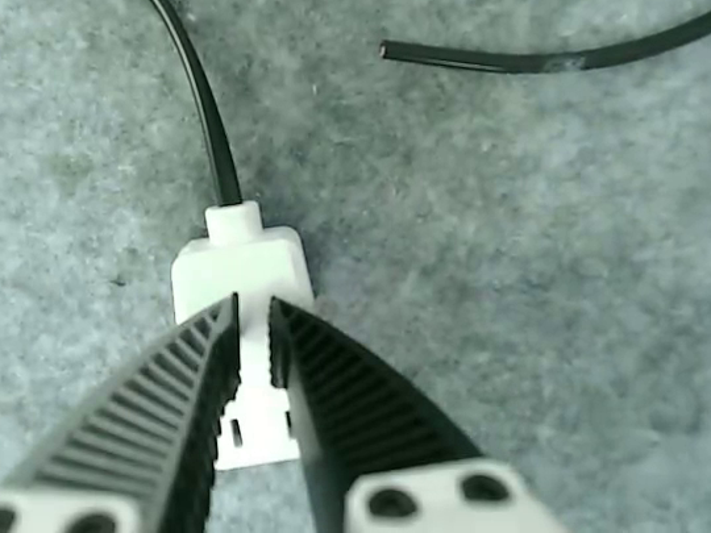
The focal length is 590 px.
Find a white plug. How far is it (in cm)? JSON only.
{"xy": [249, 259], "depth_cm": 12.2}
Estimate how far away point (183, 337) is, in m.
0.107
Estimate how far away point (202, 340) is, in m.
0.105
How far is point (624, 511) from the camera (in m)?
0.138
